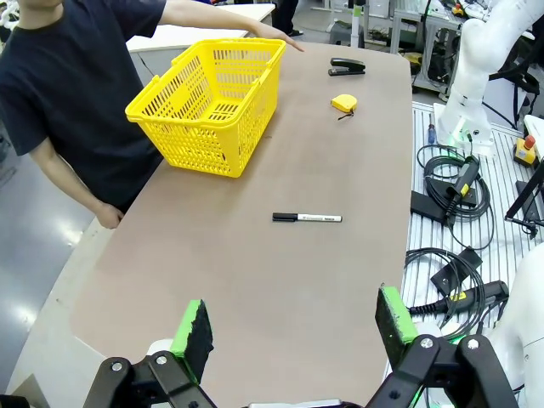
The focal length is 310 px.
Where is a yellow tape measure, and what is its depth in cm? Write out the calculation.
Pixel: (344, 102)
Edges: (331, 103), (356, 103)
Apparent size = 356 - 331 = 25 px
Actual size ≈ 6.8 cm
Depth = focal length * actual size / apparent size = 310 * 6.8 / 25 = 84.3 cm
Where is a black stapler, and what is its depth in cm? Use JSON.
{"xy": [348, 67], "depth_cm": 90.7}
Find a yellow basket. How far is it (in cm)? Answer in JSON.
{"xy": [213, 102], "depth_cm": 84.9}
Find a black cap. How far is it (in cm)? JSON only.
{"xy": [286, 217], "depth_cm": 60.1}
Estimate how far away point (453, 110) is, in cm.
84.3
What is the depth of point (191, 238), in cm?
60.1
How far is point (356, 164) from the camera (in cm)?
67.7
